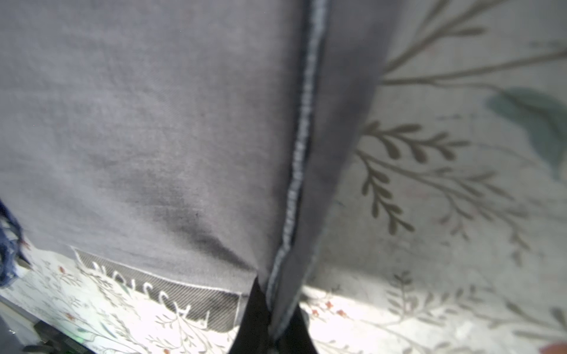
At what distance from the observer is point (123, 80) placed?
0.060 meters

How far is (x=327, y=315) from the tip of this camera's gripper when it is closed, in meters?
0.029

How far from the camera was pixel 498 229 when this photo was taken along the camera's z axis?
0.061 metres

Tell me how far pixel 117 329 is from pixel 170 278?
141 millimetres

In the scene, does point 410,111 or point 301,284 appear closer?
point 410,111

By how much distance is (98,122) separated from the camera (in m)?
0.068

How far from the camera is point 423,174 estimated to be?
0.062 meters

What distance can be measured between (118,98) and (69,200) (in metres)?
0.068

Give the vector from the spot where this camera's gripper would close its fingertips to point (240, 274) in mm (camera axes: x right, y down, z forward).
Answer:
(-19, -1, 9)

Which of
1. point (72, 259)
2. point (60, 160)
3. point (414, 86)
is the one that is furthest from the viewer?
point (72, 259)

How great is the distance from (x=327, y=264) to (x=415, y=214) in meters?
0.040

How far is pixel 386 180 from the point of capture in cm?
6.7

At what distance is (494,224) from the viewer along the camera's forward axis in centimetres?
6.1

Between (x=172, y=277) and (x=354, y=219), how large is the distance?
0.379 feet

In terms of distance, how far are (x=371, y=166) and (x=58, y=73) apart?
0.108 meters

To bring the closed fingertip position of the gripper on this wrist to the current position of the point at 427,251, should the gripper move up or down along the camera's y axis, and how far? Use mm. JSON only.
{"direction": "up", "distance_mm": 25}

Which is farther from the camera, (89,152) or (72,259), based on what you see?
(72,259)

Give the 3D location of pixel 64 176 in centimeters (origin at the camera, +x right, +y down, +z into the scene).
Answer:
(-9.0, 0.1, 8.5)

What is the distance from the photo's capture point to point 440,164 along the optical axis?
60 mm

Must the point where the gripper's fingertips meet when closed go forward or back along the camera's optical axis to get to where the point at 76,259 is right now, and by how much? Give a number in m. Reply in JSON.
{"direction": "forward", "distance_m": 0.070}

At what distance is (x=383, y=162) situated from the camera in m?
0.065

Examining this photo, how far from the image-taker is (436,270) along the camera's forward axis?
0.236 ft

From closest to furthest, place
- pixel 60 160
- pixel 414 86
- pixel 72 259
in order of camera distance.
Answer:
pixel 414 86 → pixel 60 160 → pixel 72 259

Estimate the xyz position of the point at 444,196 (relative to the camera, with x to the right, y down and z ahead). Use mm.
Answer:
(54, 7, 63)

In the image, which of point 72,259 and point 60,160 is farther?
point 72,259

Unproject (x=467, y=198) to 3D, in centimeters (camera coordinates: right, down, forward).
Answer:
(5.9, 0.7, 6.1)
